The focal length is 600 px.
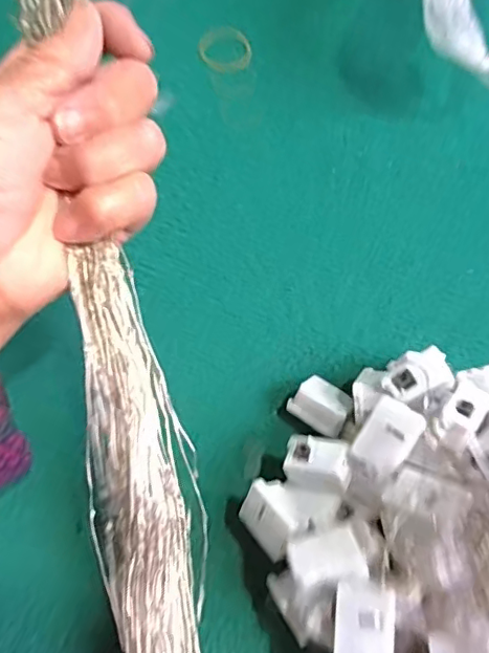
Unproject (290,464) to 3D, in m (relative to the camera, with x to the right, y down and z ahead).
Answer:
(0.019, 0.056, 0.239)

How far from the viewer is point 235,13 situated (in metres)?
0.40

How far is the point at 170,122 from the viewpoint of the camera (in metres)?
0.35

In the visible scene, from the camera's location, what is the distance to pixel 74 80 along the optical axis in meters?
0.23

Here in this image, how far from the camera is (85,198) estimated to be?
0.23 metres

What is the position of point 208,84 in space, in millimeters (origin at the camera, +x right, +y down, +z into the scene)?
(-21, -141, 369)

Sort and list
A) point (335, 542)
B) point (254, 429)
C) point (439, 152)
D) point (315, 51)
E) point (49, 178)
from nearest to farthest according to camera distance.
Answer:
point (335, 542), point (49, 178), point (254, 429), point (439, 152), point (315, 51)

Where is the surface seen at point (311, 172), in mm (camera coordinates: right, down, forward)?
(37, -84, 343)

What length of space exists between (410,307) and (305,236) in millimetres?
68

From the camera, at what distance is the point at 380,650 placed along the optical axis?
0.618ft

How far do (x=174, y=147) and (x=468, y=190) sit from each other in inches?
6.44

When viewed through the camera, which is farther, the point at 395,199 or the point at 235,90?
the point at 235,90

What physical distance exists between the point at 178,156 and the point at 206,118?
32 millimetres

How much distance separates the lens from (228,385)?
11.37 inches

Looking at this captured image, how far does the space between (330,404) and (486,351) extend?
88mm

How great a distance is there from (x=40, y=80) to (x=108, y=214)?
0.168ft

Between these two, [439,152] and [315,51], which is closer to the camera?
[439,152]

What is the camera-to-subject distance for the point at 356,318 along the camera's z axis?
0.31 m

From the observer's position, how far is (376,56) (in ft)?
1.23

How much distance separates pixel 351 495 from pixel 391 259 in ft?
0.44

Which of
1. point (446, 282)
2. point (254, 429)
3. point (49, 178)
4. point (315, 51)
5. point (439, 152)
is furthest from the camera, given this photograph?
point (315, 51)

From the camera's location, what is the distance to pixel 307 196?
337 millimetres

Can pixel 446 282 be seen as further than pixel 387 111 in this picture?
No
